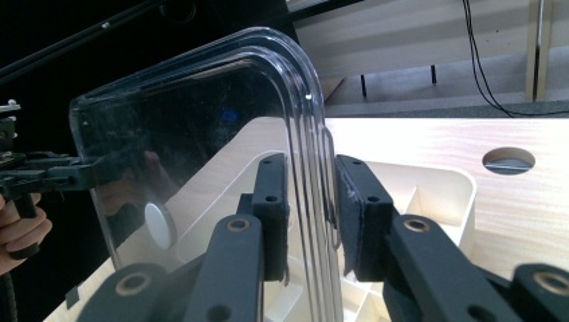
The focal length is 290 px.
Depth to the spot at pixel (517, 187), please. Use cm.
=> 31.6 cm
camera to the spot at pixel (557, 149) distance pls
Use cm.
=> 32.9 cm
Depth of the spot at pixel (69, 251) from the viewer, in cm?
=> 115.7 cm
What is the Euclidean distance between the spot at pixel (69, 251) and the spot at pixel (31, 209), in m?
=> 1.114 m
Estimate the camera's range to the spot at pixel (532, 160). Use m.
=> 0.338 m
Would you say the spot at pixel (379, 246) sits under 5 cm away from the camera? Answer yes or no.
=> no
